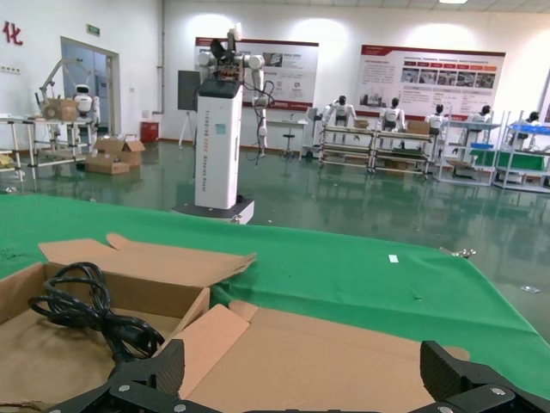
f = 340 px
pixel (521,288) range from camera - 229.4 centimetres
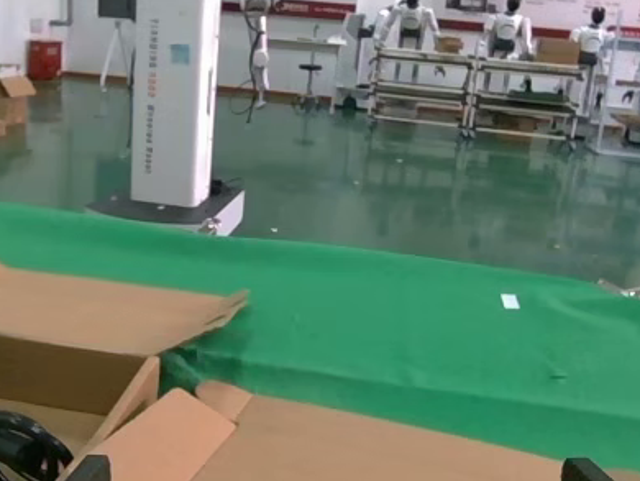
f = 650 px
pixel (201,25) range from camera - 238.3 centimetres
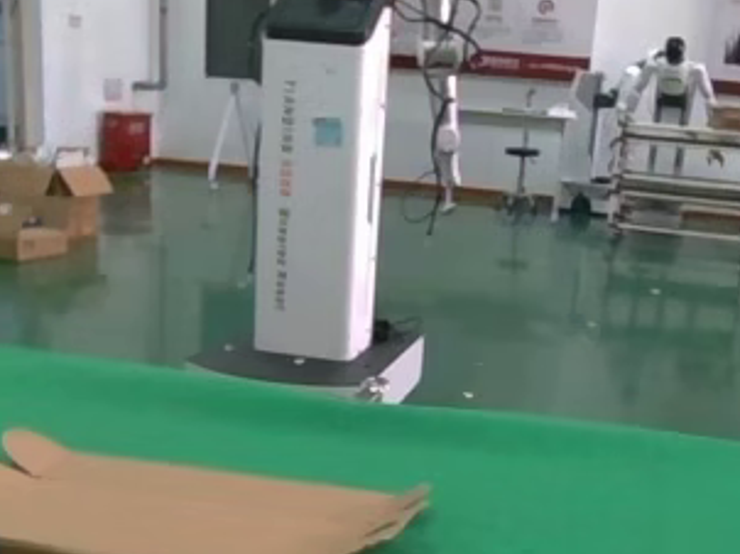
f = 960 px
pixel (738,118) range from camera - 616.3 centimetres
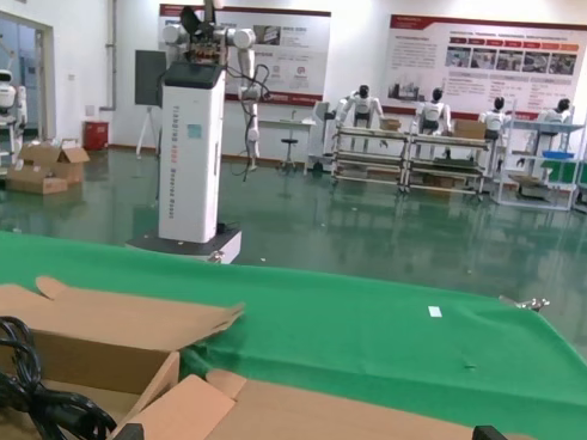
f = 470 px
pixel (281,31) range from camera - 659.2 centimetres
